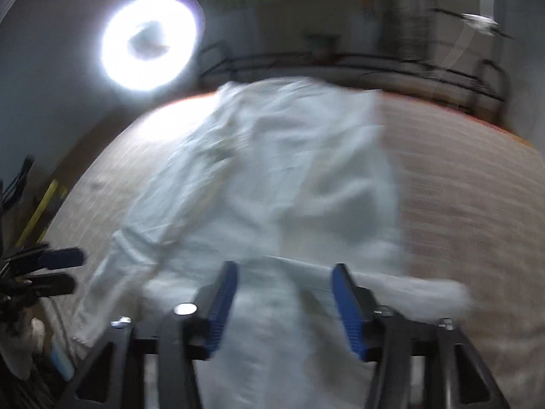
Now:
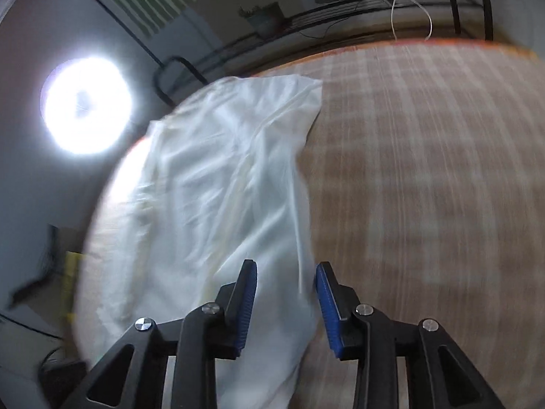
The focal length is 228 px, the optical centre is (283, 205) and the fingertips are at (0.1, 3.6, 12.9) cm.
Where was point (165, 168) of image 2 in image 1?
[249, 123]
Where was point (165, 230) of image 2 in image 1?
[252, 169]
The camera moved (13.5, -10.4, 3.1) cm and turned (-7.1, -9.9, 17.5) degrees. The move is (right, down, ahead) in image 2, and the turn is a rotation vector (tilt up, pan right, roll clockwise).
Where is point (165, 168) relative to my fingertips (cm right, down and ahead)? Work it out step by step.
Match in image 1: (249, 123)
Lens distortion: too large to triangulate
Depth by eye ≈ 30.0 cm
Right of the camera ≈ -17.3 cm
Down from the camera ≈ -5.3 cm
From the fingertips = (right, down, depth) − fingertips = (-17.3, -5.3, 30.0) − (0.1, 3.6, 12.9) = (-17.4, -8.9, 17.1) cm
Between the fingers? no
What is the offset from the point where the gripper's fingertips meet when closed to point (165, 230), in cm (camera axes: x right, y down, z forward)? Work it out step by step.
Match in image 1: (252, 169)
Lens distortion: too large to triangulate
Depth by eye ≈ 24.6 cm
Right of the camera ≈ -14.1 cm
Down from the camera ≈ 3.0 cm
From the fingertips = (right, down, depth) − fingertips = (-14.1, 3.0, 24.6) − (0.1, 3.6, 12.9) = (-14.2, -0.6, 11.7) cm
Between the fingers? no
